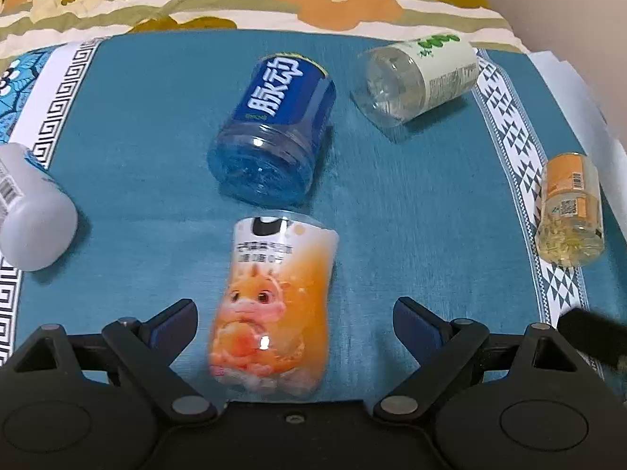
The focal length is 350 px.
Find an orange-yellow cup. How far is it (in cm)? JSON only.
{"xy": [269, 337], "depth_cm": 14.9}
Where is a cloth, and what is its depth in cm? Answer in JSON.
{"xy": [432, 212], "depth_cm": 25.0}
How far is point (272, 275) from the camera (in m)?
0.16
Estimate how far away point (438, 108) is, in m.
0.29
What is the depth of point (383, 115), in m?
0.28
